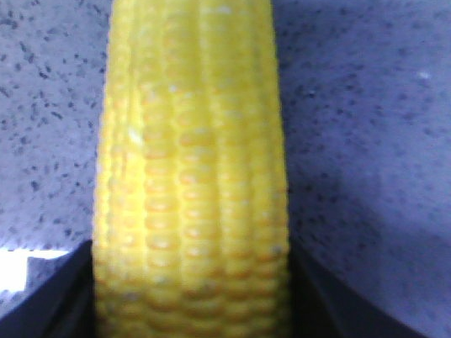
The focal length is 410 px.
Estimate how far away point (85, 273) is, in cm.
9.1
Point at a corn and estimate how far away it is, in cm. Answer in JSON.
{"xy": [190, 247], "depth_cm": 8.2}
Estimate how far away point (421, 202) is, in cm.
14.5
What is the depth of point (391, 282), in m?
0.143
